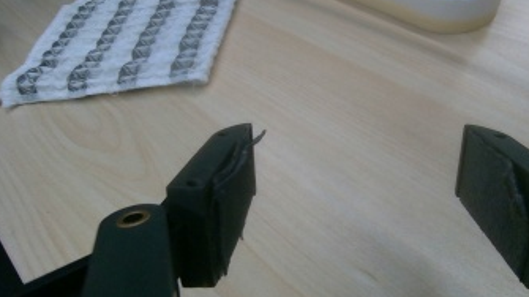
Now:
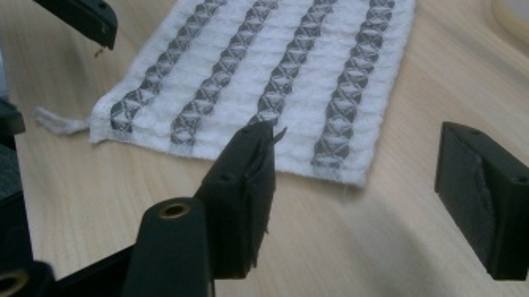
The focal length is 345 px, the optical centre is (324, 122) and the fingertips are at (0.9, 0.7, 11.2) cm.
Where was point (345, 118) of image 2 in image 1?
[192, 49]
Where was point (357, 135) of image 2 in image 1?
[200, 54]
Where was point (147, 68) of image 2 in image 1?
[43, 53]
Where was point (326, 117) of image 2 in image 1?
[179, 51]
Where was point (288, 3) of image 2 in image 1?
out of view
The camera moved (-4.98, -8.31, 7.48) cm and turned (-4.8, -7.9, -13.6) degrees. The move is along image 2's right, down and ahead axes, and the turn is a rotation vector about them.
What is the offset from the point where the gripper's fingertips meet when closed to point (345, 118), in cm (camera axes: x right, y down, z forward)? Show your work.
Match in image 1: (192, 49)
Lens distortion: small
Corrected for the turn = (192, 49) rotated by (4.8, 7.9, 13.6) degrees = (265, -1)
Shift in y = -1 - 118 = -119 px
Pixels from centre = -1 - 122 = -123 px
Depth = (focal length · move down - pixels from centre · move ahead) / shift = (345 · (-8.31) - (-123) · 7.48) / (-119) = (-2866.95 - (-920.04)) / (-119) = -1946.91 / (-119) = 16.4 cm
Right of the camera = (x - centre x) · depth / focal length = (345 - 324) · 16.4 / 345 = 1.0 cm
Down from the camera = (y - centre y) · depth / focal length = (118 - 122) · 16.4 / 345 = -0.2 cm
Offset = (right, down, depth) - fingertips = (1.0, -0.2, 16.4) - (0.9, 0.7, 11.2) = (0.1, -0.9, 5.2) cm
Between the fingers? no
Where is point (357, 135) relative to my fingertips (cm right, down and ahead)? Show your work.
Match in image 1: (200, 54)
Lens distortion: small
Corrected for the turn = (200, 54) rotated by (4.8, 7.9, 13.6) degrees = (271, 5)
Shift in y = 5 - 135 = -130 px
Pixels from centre = 5 - 122 = -117 px
Depth = (focal length · move down - pixels from centre · move ahead) / shift = (345 · (-8.31) - (-117) · 7.48) / (-130) = (-2866.95 - (-875.16)) / (-130) = -1991.79 / (-130) = 15.3 cm
Right of the camera = (x - centre x) · depth / focal length = (357 - 324) · 15.3 / 345 = 1.5 cm
Down from the camera = (y - centre y) · depth / focal length = (135 - 122) · 15.3 / 345 = 0.6 cm
Offset = (right, down, depth) - fingertips = (1.5, 0.6, 15.3) - (0.9, 0.7, 11.2) = (0.6, -0.1, 4.1) cm
Between the fingers? no
